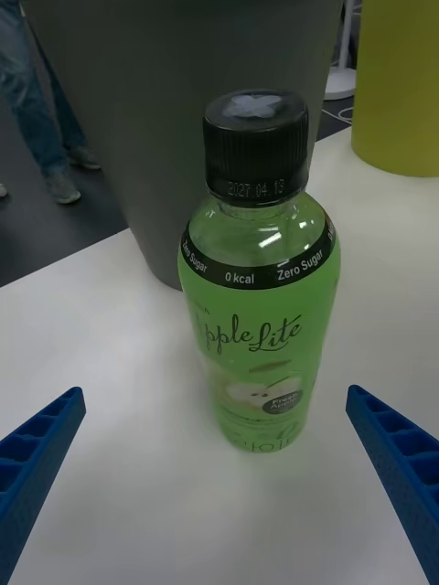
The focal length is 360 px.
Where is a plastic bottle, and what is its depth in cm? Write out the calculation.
Pixel: (260, 311)
Edges: (178, 271), (339, 271)
Size in pixels = 339 − 178 = 161 px
Actual size ≈ 5.8 cm
Depth = focal length × actual size ÷ size in pixels = 360 × 5.8 ÷ 161 = 13.0 cm
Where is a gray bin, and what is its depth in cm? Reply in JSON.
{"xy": [182, 111], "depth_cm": 19.3}
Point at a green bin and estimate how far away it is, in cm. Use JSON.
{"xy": [401, 91], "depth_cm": 36.1}
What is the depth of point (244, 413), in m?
0.187
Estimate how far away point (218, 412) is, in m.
0.215
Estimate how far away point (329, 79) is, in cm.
230.1
